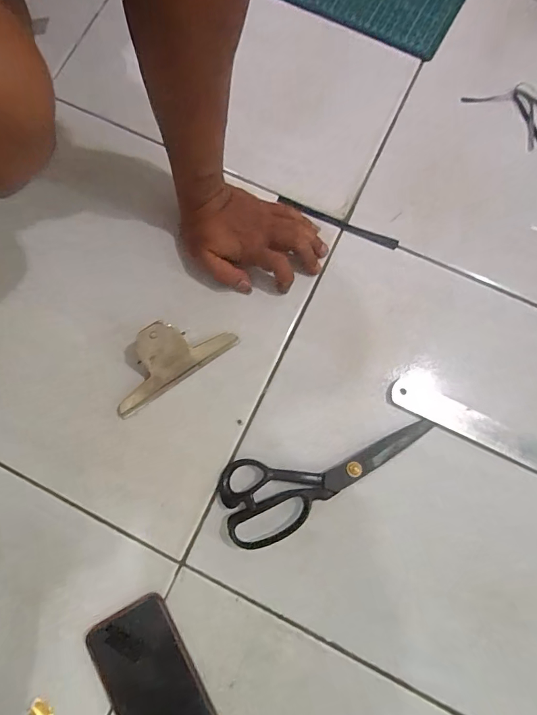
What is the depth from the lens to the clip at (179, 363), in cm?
43.0
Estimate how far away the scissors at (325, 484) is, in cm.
41.2
